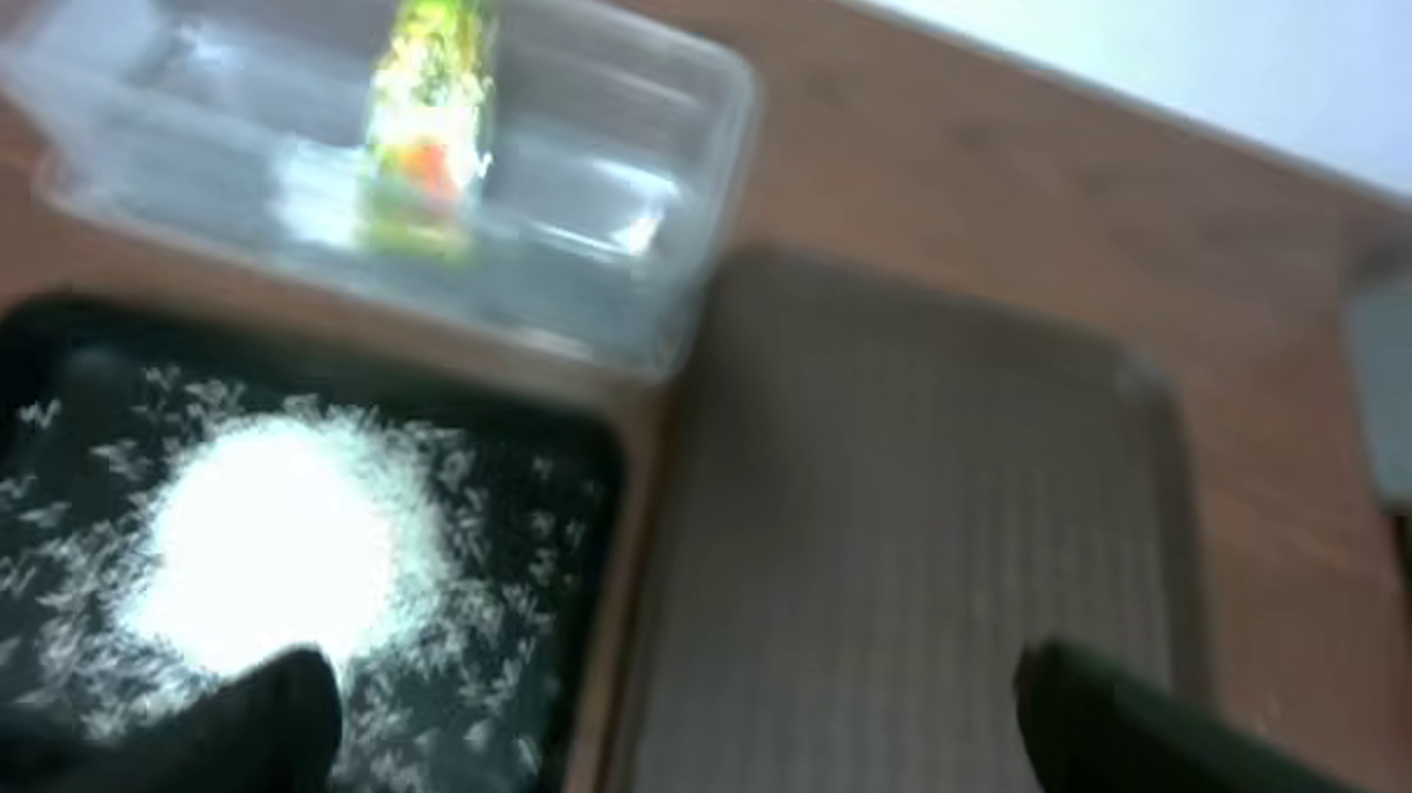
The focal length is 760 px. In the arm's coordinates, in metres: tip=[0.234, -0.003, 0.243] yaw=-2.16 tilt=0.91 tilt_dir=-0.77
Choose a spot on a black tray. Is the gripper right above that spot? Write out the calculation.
Black tray: at (80, 356)
Going straight down, the gripper lands at: (537, 736)
Error right in the image ≈ -0.220 m
Error up in the image ≈ 0.156 m
Image right, in the arm's axes = (cos(yaw), sin(yaw)) = (cos(-2.16), sin(-2.16)) = (-0.556, -0.831)
Image up, in the arm's axes = (-sin(yaw), cos(yaw)) = (0.831, -0.556)
Move = error right * image right + error up * image up = -0.220 * (-0.556, -0.831) + 0.156 * (0.831, -0.556) = (0.252, 0.096) m
Target = tip + move = (0.234, -0.003) + (0.252, 0.096) = (0.486, 0.093) m
Length of the move = sqrt(0.252^2 + 0.096^2) = 0.270 m
Lined up (within 0.02 m)? 0.270 >= 0.02, so no
